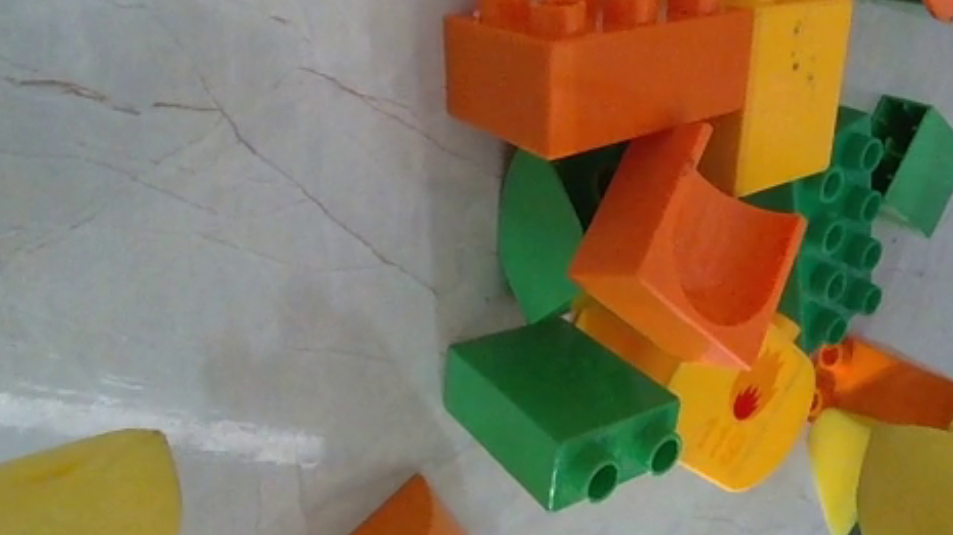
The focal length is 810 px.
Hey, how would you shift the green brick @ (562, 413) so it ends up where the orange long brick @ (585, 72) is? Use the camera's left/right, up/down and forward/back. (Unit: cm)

right 0.2, up 6.1, back 2.2

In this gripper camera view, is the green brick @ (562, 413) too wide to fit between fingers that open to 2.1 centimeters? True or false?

true

